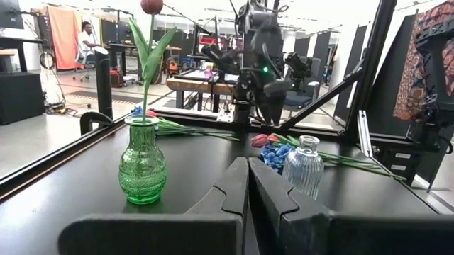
<question>what correction lines the end effector up with the green vase at (142, 174)? horizontal and vertical</question>
<answer>About 14.0 centimetres left and 12.7 centimetres down.</answer>
